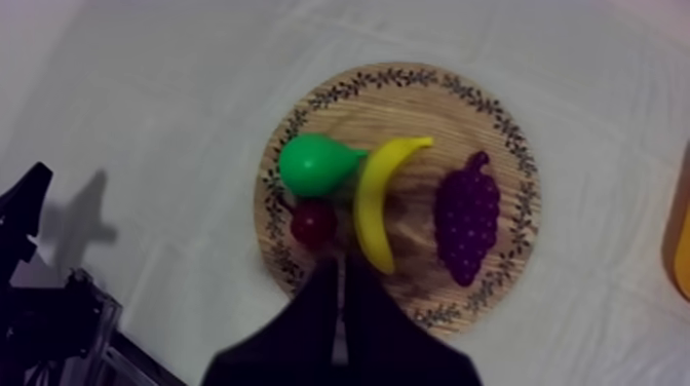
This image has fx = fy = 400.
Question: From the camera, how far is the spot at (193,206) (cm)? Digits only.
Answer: 44.4

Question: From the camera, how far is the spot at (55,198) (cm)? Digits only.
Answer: 47.3

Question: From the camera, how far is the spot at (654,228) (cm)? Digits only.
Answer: 38.0

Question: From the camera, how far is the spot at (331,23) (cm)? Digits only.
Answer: 47.0

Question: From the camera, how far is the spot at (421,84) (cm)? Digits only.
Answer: 43.1

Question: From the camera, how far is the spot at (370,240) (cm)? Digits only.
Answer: 38.2

